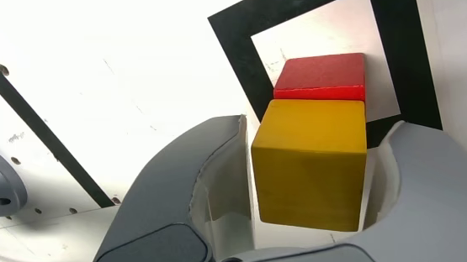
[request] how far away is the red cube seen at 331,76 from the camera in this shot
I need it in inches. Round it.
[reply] 6 inches.
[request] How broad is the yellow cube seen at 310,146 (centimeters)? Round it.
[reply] 4 centimeters.
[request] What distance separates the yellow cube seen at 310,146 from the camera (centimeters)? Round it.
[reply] 11 centimeters.
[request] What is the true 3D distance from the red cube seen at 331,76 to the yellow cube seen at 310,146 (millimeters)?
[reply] 49 millimeters.
